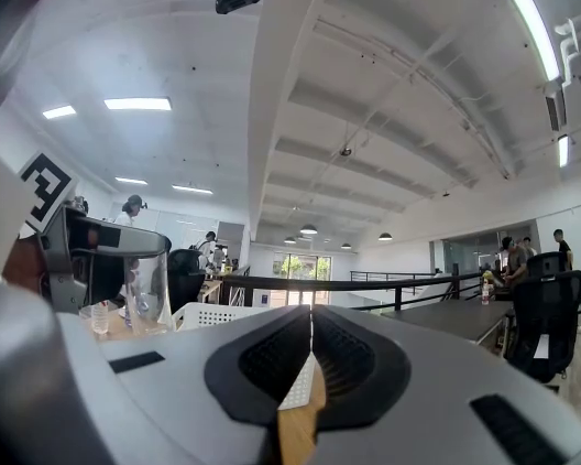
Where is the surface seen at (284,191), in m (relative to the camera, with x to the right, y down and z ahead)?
(-0.216, -1.378, 5.484)

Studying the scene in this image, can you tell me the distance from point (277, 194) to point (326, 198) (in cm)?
170.5

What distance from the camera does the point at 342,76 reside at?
1.675 metres

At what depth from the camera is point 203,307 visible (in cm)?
47.5

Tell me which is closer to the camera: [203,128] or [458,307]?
[458,307]

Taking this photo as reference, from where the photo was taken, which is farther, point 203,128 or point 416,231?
point 416,231

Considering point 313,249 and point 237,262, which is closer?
point 237,262

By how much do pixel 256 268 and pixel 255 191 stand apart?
4.286 meters

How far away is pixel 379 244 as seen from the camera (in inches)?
247.99

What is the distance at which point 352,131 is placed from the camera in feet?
8.748

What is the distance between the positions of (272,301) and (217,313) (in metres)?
6.236

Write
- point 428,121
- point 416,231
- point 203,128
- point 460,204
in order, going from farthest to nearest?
point 416,231, point 460,204, point 203,128, point 428,121

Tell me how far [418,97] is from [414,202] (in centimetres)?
457.2

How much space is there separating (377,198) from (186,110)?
237.43 inches

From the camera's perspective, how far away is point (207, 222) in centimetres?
518.9

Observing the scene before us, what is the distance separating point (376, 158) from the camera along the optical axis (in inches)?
134.09

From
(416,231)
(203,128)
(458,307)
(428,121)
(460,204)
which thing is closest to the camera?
(458,307)

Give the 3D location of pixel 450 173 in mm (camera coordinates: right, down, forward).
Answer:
(3913, -1438, 2859)

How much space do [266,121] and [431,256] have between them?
6.233 metres

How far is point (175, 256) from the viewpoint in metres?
1.020

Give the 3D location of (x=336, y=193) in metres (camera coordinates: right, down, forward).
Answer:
(1.461, -1.263, 5.130)

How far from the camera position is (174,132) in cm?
313.5

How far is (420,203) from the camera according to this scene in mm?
4907
